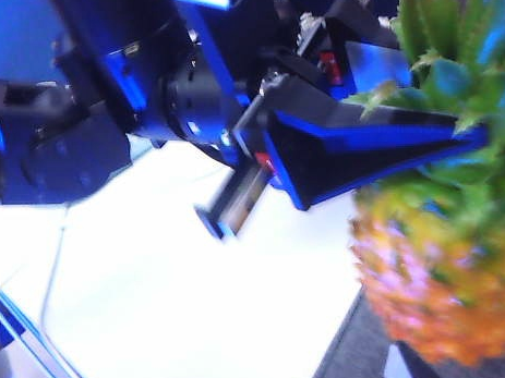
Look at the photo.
* **end effector move to the spiky green leaf crown at (480, 60) (L/R, U/D, F/B):** 3.8 inches to the right, then 0.5 inches up, then 4.9 inches forward
